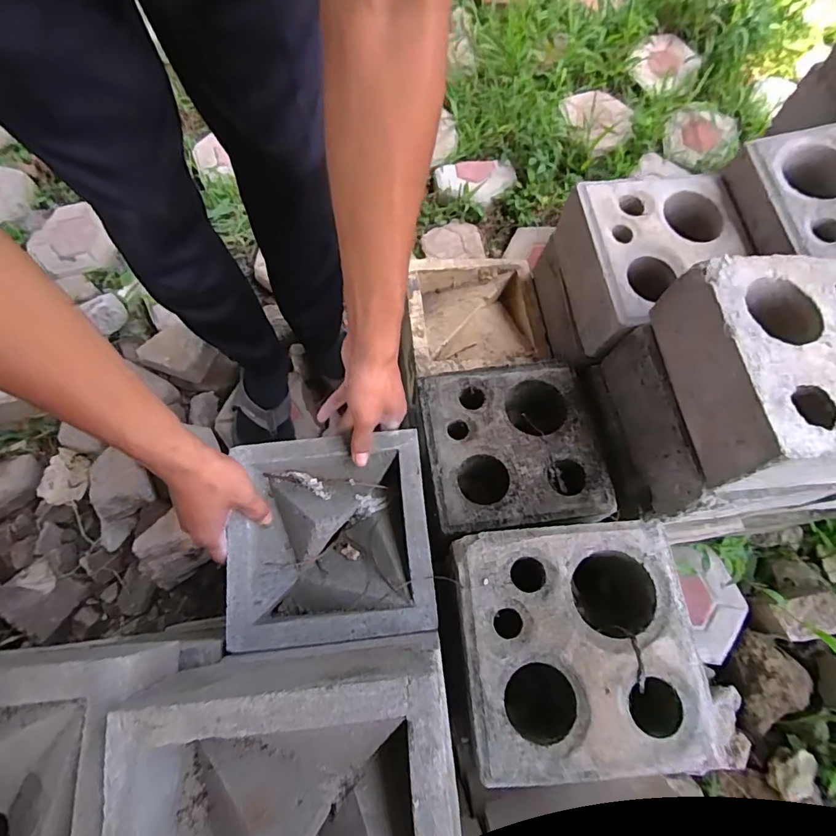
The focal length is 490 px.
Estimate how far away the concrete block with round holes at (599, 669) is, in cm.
45.5
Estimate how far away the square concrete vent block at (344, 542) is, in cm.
51.5
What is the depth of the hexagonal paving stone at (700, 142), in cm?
123.5
